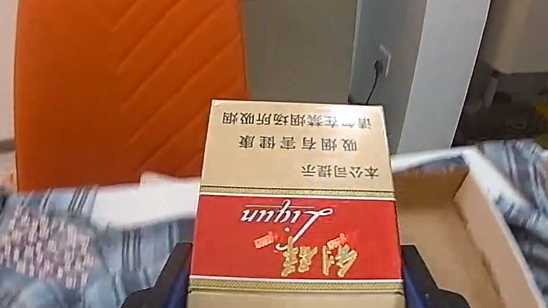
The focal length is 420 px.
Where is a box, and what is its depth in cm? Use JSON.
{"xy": [294, 307], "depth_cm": 9.6}
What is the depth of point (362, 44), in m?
1.61
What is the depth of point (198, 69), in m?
0.53
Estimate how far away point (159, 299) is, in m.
0.09
